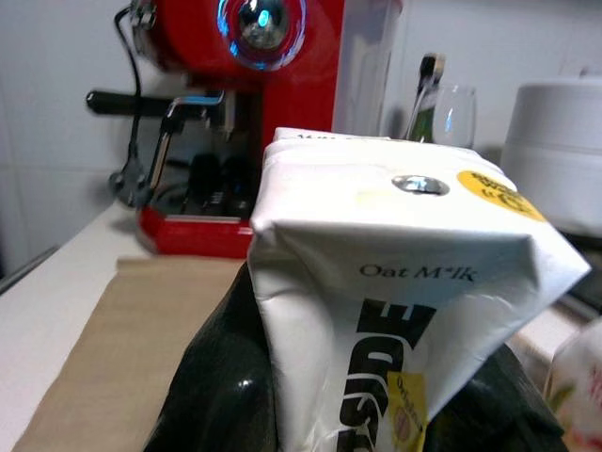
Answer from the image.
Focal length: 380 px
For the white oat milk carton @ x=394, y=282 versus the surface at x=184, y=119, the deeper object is the surface at x=184, y=119.
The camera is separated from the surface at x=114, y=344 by 250mm.
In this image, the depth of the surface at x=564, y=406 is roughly 168mm.
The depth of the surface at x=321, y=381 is 64mm.
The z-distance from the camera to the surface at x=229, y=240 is 387mm.
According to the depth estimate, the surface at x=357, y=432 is 73mm from the camera.
